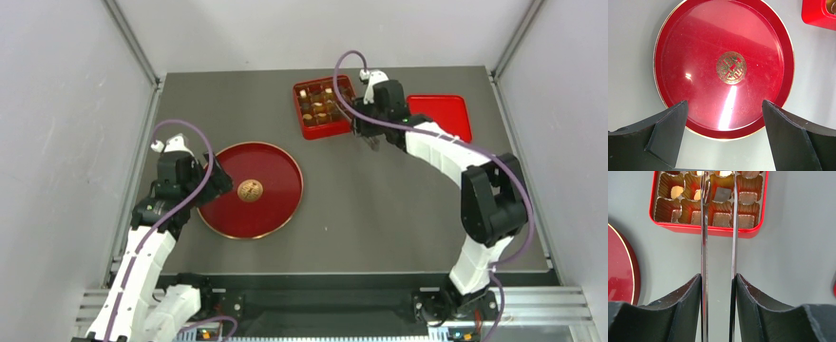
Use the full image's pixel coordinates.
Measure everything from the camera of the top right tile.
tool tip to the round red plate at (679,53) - 16.5 centimetres
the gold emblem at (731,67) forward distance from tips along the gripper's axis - 14.2 centimetres
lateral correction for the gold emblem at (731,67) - Right
